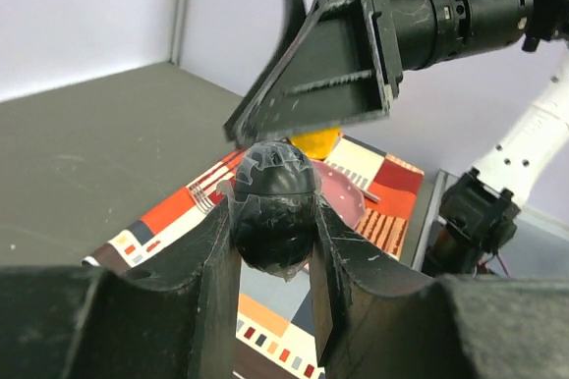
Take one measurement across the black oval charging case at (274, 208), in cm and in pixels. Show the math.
True size ≈ 2.4 cm
Edge pixels: (232, 204), (312, 213)
Apparent size = √((312 - 232)² + (213 - 204)²) = 81 px
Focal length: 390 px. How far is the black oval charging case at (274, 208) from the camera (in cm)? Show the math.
Distance from the camera = focal length × true size / apparent size = 390 × 2.4 / 81 = 11.6 cm
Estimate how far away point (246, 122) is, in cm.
20.2
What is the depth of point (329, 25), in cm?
20.2
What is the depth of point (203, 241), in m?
0.093
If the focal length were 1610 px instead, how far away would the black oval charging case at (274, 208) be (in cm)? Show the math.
Distance from the camera = focal length × true size / apparent size = 1610 × 2.4 / 81 = 47.7 cm
